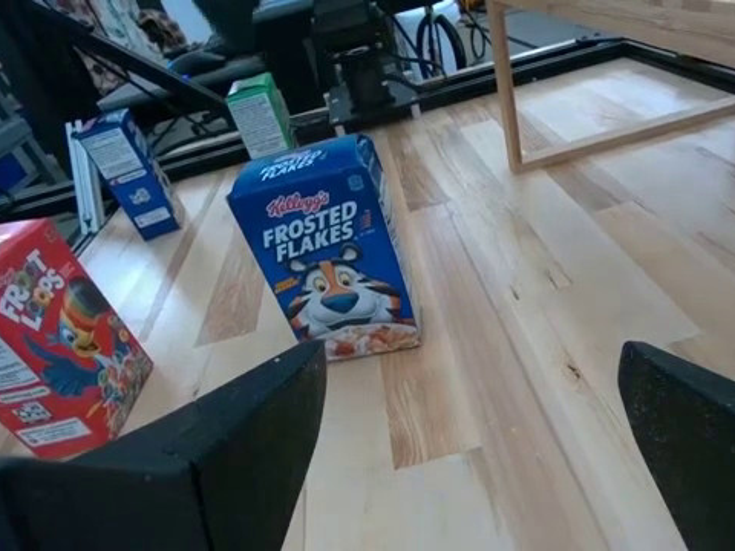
gap fingertips the red box @ column 37, row 349: 26.4 centimetres.
gripper tip distance to the blue cereal box @ column 310, row 198: 16.9 centimetres.
the green box @ column 256, row 101 relative to gripper: Left: 17.8 centimetres, up: 4.7 centimetres, forward: 40.9 centimetres.
